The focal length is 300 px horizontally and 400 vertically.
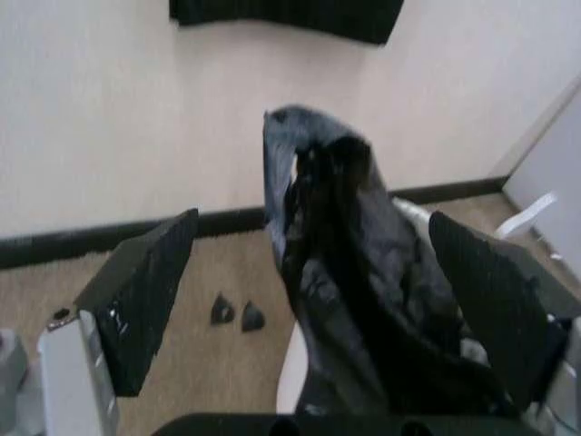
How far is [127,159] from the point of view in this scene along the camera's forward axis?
0.468m

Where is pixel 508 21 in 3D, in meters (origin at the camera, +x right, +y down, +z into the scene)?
(0.433, -0.296, 0.571)

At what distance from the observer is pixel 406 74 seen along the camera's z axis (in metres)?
0.566

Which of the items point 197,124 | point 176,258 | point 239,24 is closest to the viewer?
point 176,258

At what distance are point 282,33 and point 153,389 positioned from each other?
461 millimetres

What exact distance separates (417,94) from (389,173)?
0.174 m

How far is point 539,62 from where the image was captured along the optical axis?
0.677 meters

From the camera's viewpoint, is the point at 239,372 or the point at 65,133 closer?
the point at 65,133

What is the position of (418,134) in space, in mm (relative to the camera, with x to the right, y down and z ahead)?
(306, -153, 689)

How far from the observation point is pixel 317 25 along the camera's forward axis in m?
0.409

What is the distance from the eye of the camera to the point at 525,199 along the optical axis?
0.931 meters

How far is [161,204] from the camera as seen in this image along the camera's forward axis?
0.549 meters

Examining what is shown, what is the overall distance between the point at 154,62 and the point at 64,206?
9.85 inches

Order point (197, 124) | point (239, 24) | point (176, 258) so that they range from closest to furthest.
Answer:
point (176, 258)
point (239, 24)
point (197, 124)

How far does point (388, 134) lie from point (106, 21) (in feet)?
1.759

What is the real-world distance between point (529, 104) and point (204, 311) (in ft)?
2.941

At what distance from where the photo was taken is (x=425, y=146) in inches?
28.61

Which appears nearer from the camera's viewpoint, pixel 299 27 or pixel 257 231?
pixel 299 27

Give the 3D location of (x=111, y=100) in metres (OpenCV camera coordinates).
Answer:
(-0.249, -0.127, 0.405)

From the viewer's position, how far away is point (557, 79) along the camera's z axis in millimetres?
744

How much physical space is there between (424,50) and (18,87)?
62.8 cm

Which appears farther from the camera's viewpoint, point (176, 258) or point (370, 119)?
point (370, 119)

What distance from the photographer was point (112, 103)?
40.8 centimetres
